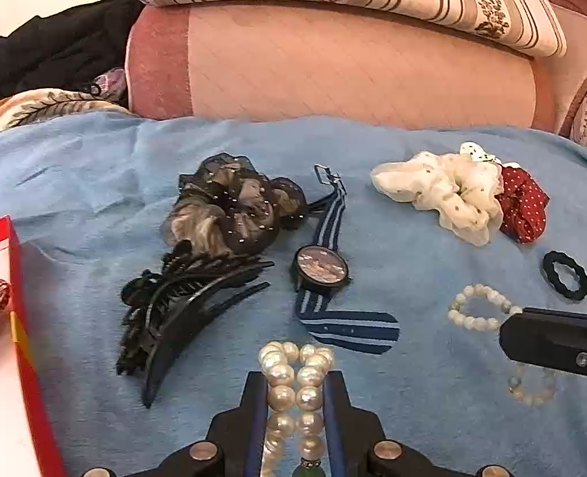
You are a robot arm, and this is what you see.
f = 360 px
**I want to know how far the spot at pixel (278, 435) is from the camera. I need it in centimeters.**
about 10.6 cm

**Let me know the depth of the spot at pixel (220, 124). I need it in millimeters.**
about 447 mm

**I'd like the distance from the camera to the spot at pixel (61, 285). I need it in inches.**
about 8.1 in

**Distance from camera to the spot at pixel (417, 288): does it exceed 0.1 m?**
yes

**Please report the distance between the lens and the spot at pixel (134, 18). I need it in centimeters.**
about 48.2 cm

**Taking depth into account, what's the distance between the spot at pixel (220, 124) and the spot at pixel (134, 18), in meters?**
about 0.298 m

